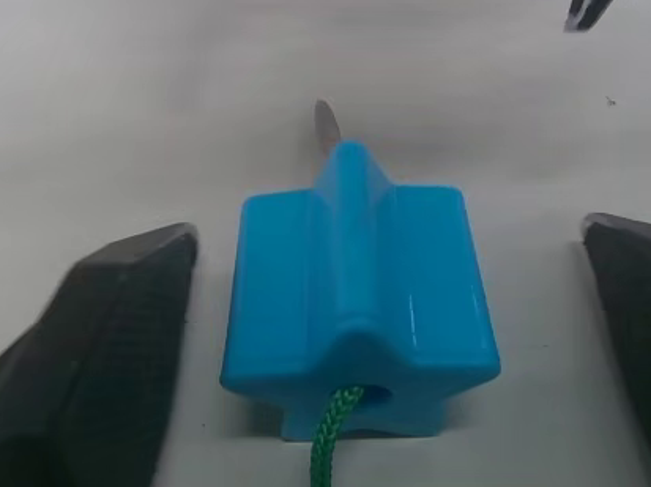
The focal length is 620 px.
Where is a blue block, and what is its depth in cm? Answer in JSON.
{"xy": [360, 297], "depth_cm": 6.7}
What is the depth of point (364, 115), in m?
0.12
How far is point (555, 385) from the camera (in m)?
0.09
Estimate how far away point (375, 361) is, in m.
0.07
